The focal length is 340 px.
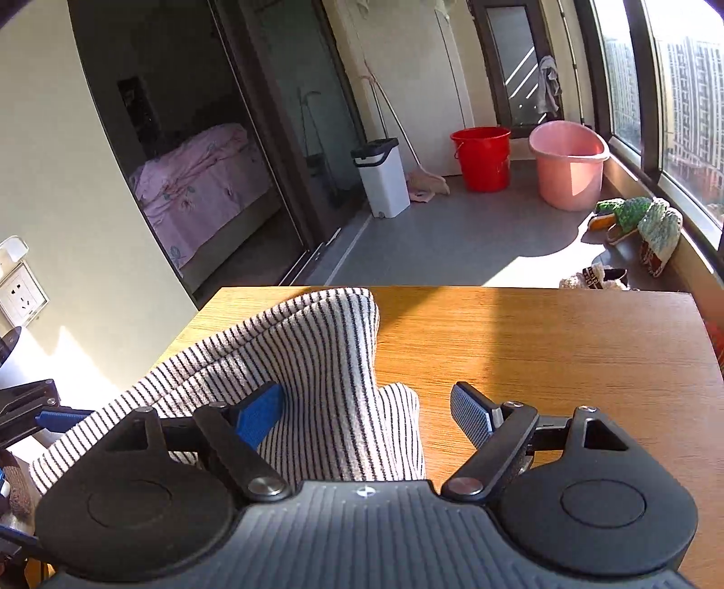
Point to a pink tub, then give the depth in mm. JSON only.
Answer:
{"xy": [568, 163], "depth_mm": 1201}

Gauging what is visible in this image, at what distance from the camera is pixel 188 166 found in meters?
1.392

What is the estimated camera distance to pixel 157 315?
0.701 metres

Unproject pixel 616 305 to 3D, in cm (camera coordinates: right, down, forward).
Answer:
(21.9, -0.3, 23.9)

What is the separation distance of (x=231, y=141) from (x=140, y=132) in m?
0.599

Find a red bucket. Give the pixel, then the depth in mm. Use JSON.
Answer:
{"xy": [481, 156], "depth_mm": 1565}

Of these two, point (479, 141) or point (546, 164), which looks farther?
point (479, 141)

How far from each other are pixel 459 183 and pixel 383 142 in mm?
561

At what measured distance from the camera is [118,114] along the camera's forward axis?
0.984 metres

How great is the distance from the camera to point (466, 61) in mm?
1513

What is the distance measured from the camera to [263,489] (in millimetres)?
53

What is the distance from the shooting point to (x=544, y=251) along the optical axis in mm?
1185

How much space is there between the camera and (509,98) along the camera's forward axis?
62.68 inches

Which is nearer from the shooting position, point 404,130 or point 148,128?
point 148,128

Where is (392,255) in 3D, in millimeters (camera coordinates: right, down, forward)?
(104, -233, 1454)

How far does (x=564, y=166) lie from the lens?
4.019 feet

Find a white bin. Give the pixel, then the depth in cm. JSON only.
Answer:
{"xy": [382, 176], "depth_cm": 160.0}

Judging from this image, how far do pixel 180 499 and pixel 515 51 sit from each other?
2.199 meters

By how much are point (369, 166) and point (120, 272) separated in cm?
128.1

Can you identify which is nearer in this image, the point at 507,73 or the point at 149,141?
the point at 149,141
